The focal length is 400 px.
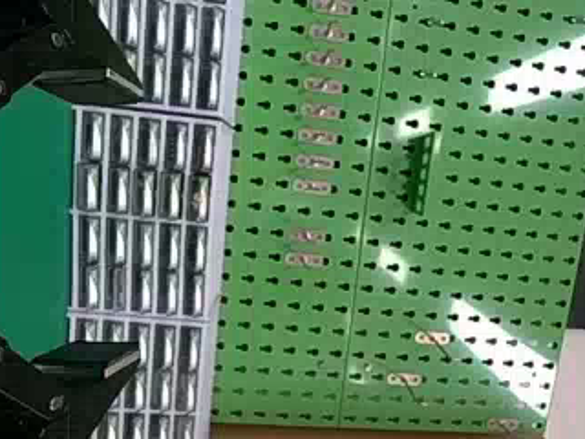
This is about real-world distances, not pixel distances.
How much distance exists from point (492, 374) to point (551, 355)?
145mm

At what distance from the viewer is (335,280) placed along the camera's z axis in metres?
0.820

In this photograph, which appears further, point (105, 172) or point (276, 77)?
point (276, 77)

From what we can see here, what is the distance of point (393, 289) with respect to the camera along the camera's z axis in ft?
2.754

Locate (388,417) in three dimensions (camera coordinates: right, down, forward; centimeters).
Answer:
(21.5, 44.4, 86.1)

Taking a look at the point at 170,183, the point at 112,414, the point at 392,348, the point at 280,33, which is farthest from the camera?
the point at 392,348

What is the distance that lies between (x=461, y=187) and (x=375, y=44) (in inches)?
13.25

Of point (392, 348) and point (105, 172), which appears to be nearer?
point (105, 172)

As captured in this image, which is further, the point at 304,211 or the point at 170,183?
the point at 304,211

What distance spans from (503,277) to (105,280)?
78.6cm

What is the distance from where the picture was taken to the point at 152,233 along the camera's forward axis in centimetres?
64.6

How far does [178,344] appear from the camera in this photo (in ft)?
2.193

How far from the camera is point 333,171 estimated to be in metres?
0.792

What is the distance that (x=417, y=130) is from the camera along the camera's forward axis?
78.5cm

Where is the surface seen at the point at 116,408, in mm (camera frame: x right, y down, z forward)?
(-293, 316, 674)

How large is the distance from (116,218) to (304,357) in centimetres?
46.7

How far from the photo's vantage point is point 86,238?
0.644 m

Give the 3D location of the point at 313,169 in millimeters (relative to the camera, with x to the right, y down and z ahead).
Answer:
(43, -101, 792)

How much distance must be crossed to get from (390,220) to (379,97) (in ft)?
0.813

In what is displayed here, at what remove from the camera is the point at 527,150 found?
0.792 metres

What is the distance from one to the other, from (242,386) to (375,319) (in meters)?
0.319

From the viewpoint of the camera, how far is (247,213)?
0.802 meters

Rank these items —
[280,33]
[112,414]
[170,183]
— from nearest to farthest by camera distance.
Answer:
[170,183], [112,414], [280,33]
